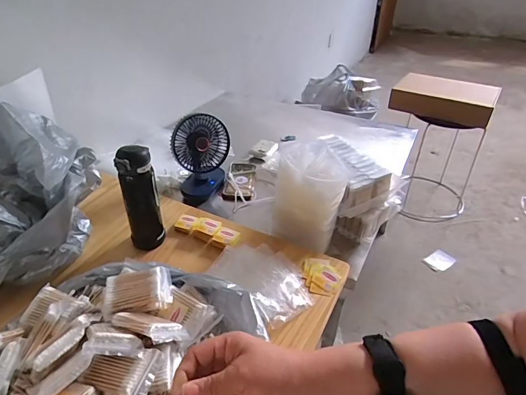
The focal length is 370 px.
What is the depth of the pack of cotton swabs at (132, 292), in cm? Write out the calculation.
Opposite edges: (103, 297), (171, 286)
Real size ≈ 9.5 cm
Size in pixels = √((171 − 103)² + (297 − 286)²) = 69 px
Depth = focal length × real size ÷ size in pixels = 370 × 9.5 ÷ 69 = 50.9 cm
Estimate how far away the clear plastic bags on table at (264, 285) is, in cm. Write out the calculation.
Opposite edges: (226, 248), (301, 311)
Real size ≈ 17.9 cm
Size in pixels = √((301 − 226)² + (311 − 248)²) = 98 px
Depth = focal length × real size ÷ size in pixels = 370 × 17.9 ÷ 98 = 67.6 cm
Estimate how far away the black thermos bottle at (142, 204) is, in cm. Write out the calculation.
Opposite edges: (128, 145), (152, 250)
Real size ≈ 20.2 cm
Size in pixels = √((152 − 128)² + (250 − 145)²) = 108 px
Depth = focal length × real size ÷ size in pixels = 370 × 20.2 ÷ 108 = 69.2 cm
